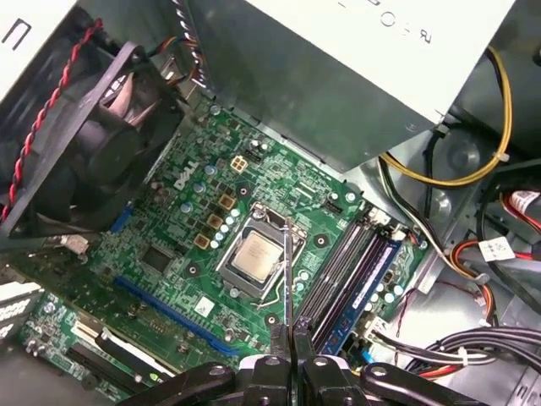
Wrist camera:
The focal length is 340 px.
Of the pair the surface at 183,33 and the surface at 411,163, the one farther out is the surface at 411,163.
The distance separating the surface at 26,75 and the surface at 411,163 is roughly 274 mm.
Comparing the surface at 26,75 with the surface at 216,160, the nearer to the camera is the surface at 26,75.
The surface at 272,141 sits 277 mm from the camera.
